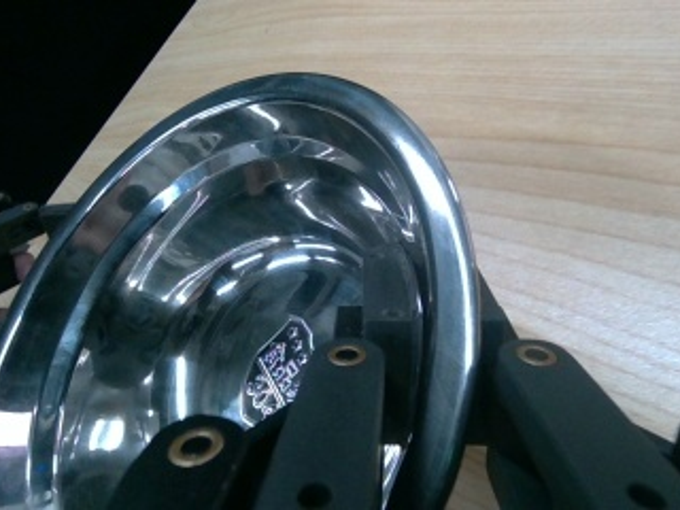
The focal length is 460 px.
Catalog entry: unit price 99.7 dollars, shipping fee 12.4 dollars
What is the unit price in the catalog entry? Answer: 99.7 dollars
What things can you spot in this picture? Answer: I can see a shiny metal bowl with a patterned label inside, black gripper fingers with brass-colored rings, and a light wood-grain surface.
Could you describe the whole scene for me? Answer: A shiny, round metal bowl is tilted above or against a light wood-grain surface, with bright reflections across its inside. Black gripper parts with brass-colored rings reach in from the bottom, on both sides of the rim. The top left corner is very dark.
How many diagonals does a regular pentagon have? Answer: A regular pentagon has five diagonals.
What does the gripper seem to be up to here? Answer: Gripping a metal bowl by its rim
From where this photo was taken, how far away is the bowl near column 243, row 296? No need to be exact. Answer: 7 in.
